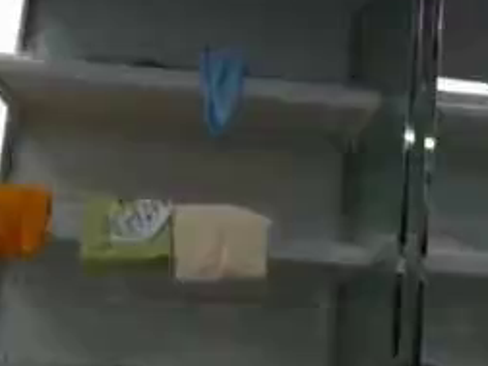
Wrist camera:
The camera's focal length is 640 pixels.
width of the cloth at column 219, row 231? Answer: 186 millimeters
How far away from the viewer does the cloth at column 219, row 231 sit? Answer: 1320 millimeters
